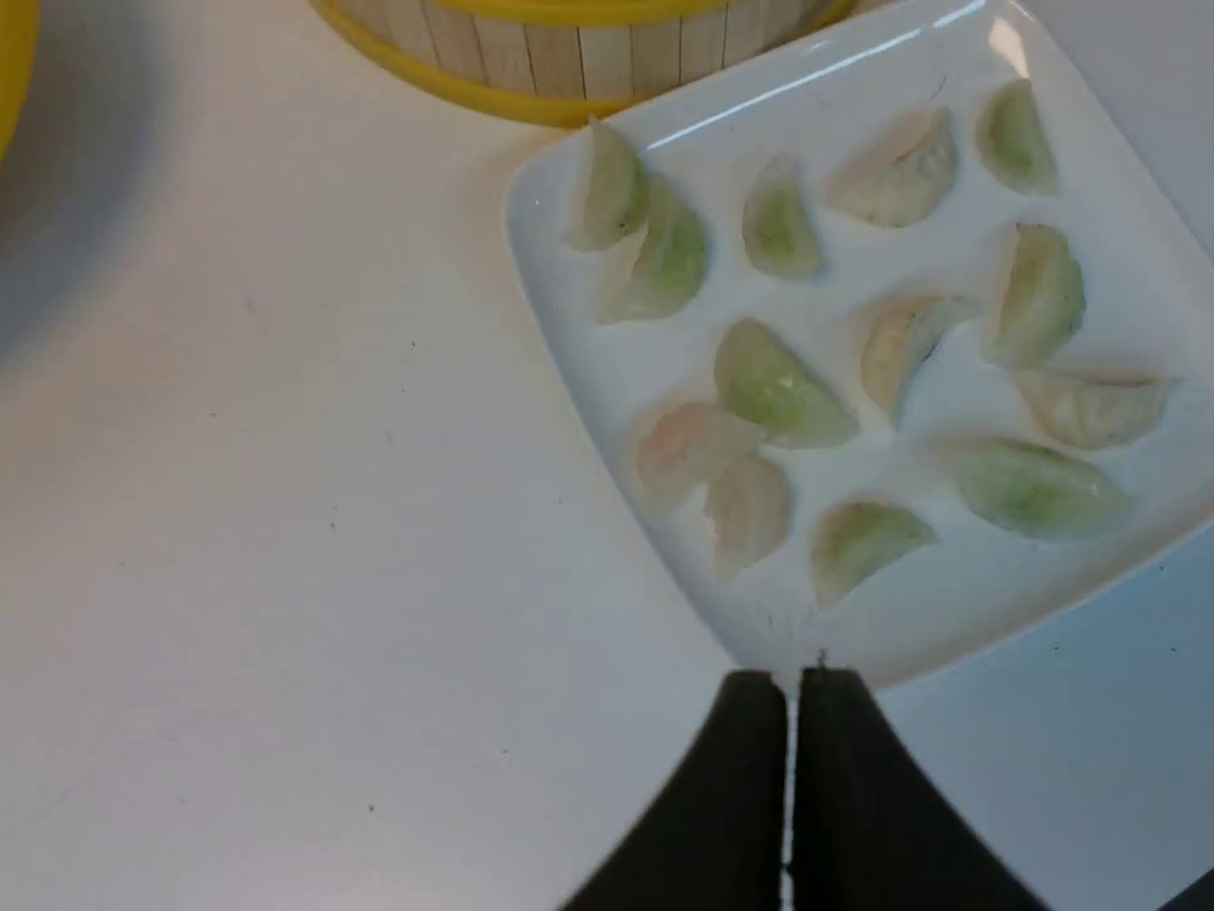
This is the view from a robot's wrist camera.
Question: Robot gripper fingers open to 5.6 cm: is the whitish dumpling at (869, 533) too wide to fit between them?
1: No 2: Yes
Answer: 1

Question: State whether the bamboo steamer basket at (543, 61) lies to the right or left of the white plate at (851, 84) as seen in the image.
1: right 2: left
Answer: 2

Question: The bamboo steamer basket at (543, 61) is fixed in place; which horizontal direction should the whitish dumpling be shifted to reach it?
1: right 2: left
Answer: 2

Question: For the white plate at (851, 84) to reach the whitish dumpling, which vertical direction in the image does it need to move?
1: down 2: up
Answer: 1

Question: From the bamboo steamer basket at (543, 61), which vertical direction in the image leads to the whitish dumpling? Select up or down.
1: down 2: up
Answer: 1

